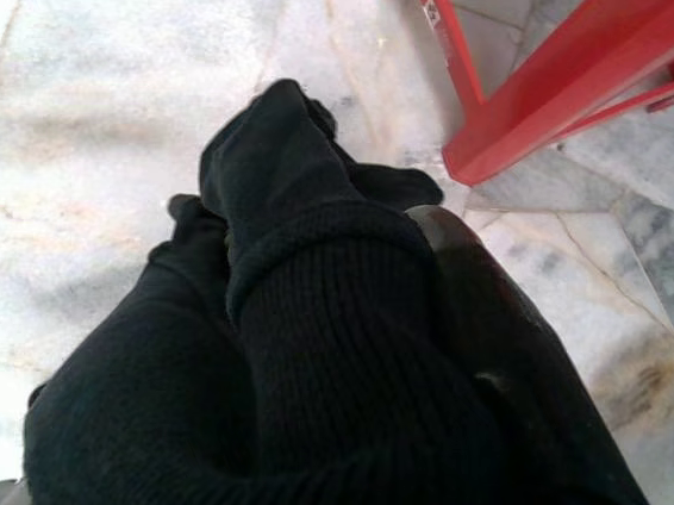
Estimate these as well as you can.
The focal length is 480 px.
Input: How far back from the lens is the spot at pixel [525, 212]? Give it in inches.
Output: 27.1 inches
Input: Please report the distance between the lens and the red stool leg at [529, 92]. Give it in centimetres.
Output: 45.3 centimetres
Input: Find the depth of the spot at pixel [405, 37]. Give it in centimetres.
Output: 64.3 centimetres
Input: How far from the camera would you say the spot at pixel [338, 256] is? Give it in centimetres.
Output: 6.3 centimetres
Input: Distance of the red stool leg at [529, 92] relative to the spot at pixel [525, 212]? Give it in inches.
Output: 10.6 inches
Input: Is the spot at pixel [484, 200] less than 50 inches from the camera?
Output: yes
